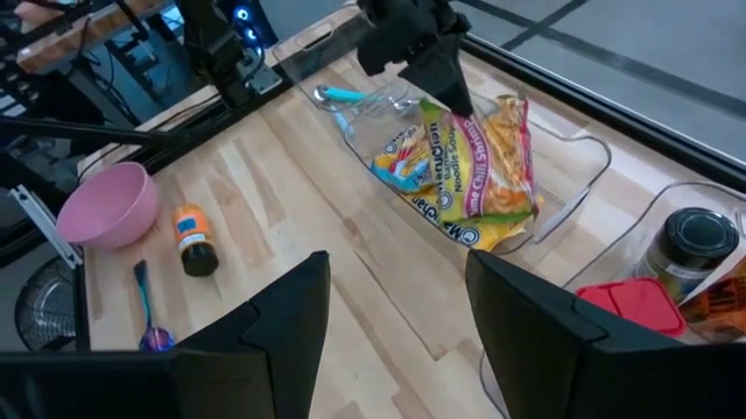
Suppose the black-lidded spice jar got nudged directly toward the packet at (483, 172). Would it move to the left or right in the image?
Left

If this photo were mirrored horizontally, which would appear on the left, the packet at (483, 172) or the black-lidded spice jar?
The black-lidded spice jar

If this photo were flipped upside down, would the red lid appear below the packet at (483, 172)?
No

